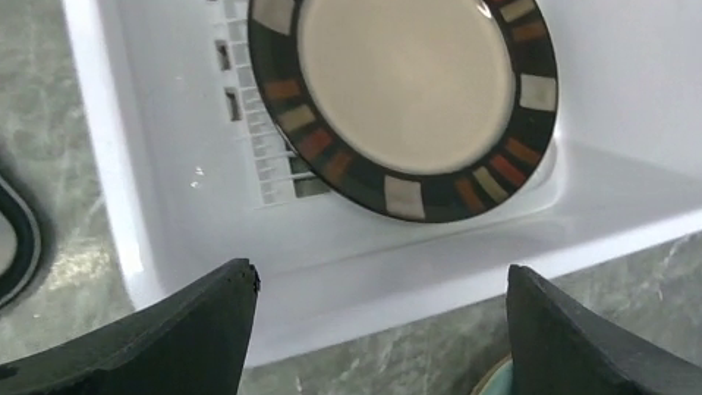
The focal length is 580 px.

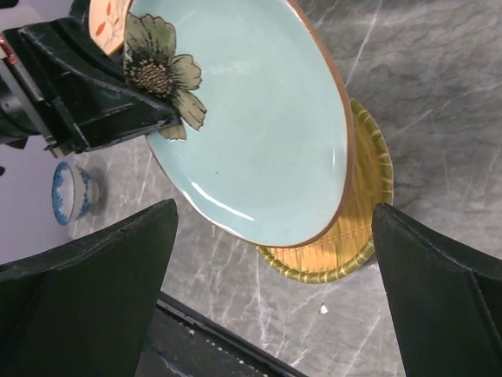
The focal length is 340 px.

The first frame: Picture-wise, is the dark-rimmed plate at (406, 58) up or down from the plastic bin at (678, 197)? Up
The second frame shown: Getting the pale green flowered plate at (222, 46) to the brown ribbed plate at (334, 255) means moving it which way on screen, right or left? Right
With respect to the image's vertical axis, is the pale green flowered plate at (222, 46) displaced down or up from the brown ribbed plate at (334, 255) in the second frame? Up
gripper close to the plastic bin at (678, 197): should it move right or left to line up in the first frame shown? Right
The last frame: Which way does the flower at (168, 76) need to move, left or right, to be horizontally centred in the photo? Right
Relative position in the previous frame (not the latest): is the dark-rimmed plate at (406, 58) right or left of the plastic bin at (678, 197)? Left
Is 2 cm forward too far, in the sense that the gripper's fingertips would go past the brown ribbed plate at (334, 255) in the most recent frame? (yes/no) No
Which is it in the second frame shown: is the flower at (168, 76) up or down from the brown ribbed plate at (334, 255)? Up
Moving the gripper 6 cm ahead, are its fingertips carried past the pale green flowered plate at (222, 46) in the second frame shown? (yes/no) No
